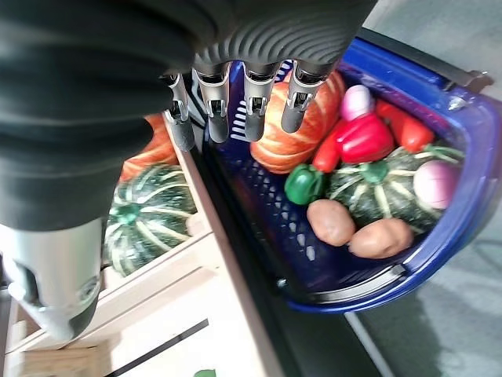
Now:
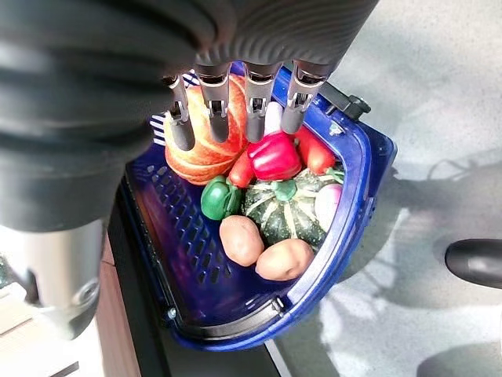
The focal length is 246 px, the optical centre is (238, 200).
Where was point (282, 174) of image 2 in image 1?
[372, 156]
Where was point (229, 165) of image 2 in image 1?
[312, 152]
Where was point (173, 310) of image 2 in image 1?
[283, 280]
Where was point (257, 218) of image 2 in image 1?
[345, 201]
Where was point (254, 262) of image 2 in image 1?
[347, 242]
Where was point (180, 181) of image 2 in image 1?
[264, 171]
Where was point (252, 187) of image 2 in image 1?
[337, 171]
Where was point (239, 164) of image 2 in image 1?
[325, 150]
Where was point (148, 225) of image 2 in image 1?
[247, 211]
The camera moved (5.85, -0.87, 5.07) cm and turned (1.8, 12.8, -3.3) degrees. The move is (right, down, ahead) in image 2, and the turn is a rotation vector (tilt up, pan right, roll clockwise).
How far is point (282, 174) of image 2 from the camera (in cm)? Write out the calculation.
In image 1: (372, 156)
Lens distortion: small
Corrected for the turn = (372, 156) rotated by (-1.8, -12.8, 3.3) degrees = (309, 173)
Disparity in x = 309 - 282 = 27 px
Pixels from centre = 309 - 238 = 71 px
Depth = (focal length * move right - pixels from centre * move ahead) / disparity = (246 * 5.85 - 71 * 5.07) / 27 = (1439.1 - 359.97) / 27 = 1079.13 / 27 = 40.0 cm
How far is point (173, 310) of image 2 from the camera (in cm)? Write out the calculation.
In image 1: (283, 280)
Lens distortion: small
Corrected for the turn = (283, 280) rotated by (-1.8, -12.8, 3.3) degrees = (223, 288)
Disparity in x = 223 - 173 = 50 px
Pixels from centre = 223 - 238 = -15 px
Depth = (focal length * move right - pixels from centre * move ahead) / disparity = (246 * 5.85 - (-15) * 5.07) / 50 = (1439.1 - (-76.05)) / 50 = 1515.15 / 50 = 30.3 cm
